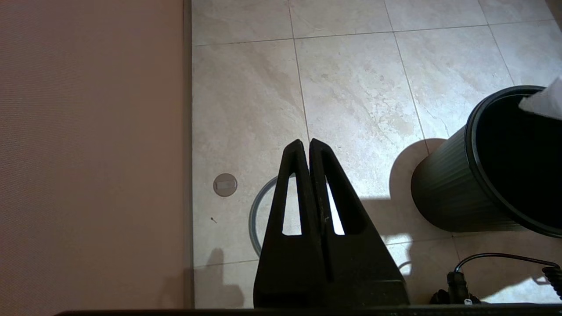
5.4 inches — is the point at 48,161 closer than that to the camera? no
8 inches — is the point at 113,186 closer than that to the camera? no
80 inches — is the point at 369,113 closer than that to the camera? yes
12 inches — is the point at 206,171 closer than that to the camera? no
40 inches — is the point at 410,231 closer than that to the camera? yes
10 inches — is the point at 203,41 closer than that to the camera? no
